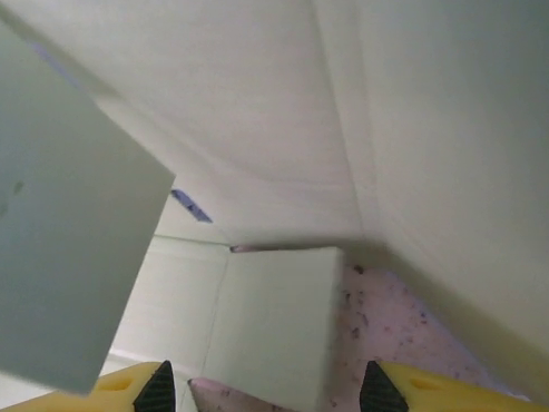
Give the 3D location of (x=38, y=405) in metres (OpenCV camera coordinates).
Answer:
(-0.038, 0.033, 0.068)

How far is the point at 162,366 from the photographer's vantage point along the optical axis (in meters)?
0.085

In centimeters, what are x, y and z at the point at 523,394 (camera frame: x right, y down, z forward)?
(5.5, 4.2, 9.5)

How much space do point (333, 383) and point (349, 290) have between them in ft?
0.079

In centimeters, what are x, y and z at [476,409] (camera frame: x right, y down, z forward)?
(3.2, 3.3, 6.9)

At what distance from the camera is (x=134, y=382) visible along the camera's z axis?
0.254 ft

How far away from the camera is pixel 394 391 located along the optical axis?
7.4 centimetres

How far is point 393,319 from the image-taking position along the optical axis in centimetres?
11.0

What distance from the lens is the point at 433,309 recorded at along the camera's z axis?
4.09 inches

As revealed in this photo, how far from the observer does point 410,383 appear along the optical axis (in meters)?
0.078

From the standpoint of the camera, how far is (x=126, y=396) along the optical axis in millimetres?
72

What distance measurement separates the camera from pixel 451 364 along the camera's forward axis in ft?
0.337

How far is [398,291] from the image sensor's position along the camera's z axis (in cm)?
11.2
